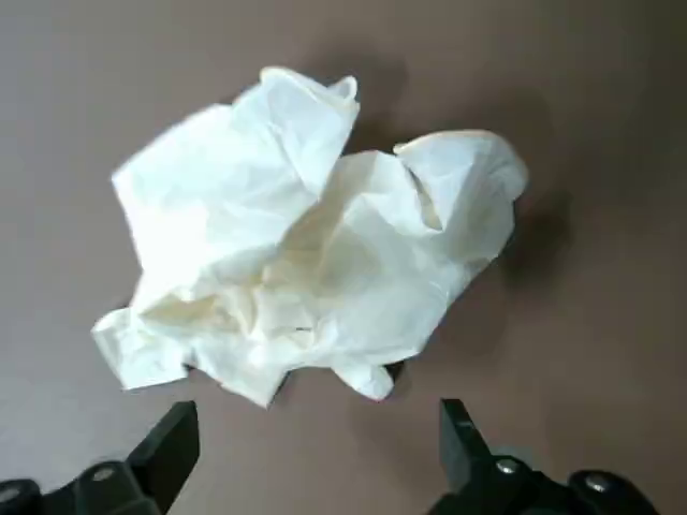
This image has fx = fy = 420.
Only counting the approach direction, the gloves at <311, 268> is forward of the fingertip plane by 2.7 cm.
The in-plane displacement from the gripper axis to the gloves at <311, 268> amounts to 0.6 cm left and 4.8 cm up.
